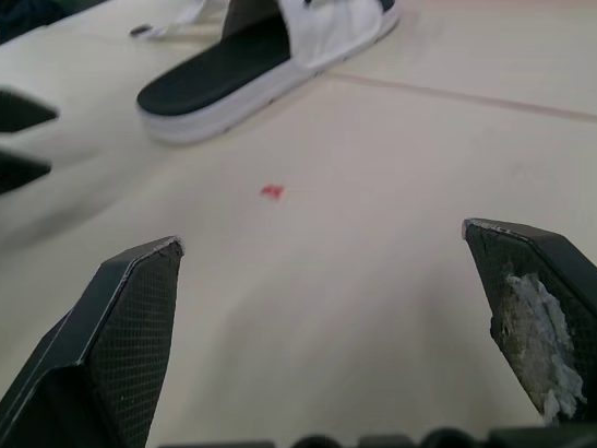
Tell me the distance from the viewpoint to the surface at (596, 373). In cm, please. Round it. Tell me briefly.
The range from the camera to the surface at (596, 373) is 6 centimetres.

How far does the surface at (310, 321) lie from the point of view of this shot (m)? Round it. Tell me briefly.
The distance between the lens and the surface at (310, 321) is 0.16 metres.

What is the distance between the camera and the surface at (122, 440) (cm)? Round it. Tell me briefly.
Along the camera's viewing axis, the surface at (122, 440) is 7 centimetres out.

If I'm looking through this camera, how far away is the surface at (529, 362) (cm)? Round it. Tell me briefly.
The range from the camera to the surface at (529, 362) is 8 centimetres.

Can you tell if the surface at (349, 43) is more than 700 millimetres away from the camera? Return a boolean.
False

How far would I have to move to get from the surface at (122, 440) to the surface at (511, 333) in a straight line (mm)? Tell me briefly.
distance from the surface at (122, 440) to the surface at (511, 333) is roughly 71 millimetres

